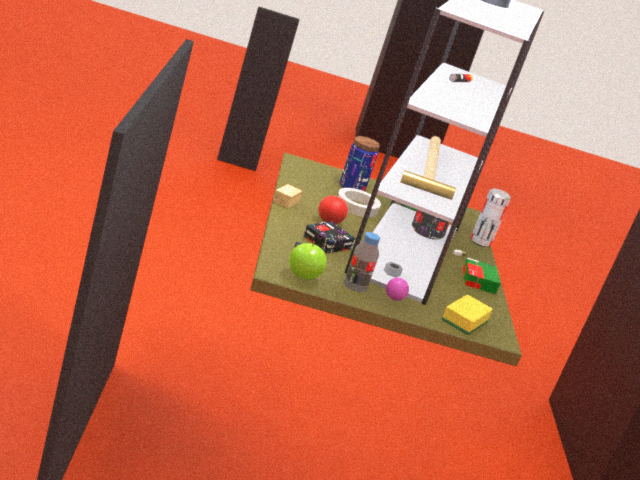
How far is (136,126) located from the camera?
1.817 metres

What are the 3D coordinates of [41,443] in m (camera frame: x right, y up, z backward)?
(-0.692, -0.505, -2.385)

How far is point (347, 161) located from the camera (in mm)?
2340

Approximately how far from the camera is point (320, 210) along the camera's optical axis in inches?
83.45

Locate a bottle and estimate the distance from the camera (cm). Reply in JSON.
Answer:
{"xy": [363, 263], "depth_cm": 185.4}

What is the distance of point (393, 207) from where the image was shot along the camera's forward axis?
91.47 inches

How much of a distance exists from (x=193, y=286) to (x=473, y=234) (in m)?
1.309

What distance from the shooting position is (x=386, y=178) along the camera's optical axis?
194.0cm

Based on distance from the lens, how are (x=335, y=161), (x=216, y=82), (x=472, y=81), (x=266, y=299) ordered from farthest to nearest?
(x=216, y=82)
(x=335, y=161)
(x=266, y=299)
(x=472, y=81)

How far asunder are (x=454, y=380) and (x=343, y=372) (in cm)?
41.8

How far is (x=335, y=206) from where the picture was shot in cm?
210.5

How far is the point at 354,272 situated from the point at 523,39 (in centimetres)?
53.7

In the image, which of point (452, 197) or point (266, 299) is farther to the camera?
point (266, 299)

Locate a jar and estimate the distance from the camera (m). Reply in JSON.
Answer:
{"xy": [359, 163], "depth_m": 2.317}

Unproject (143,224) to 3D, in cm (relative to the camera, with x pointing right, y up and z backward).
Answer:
(-44.9, 3.9, -244.3)

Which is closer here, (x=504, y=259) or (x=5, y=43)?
(x=504, y=259)

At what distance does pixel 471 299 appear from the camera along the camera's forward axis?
1.926 m

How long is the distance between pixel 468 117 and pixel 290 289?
0.471 meters

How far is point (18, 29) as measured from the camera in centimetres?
528.5
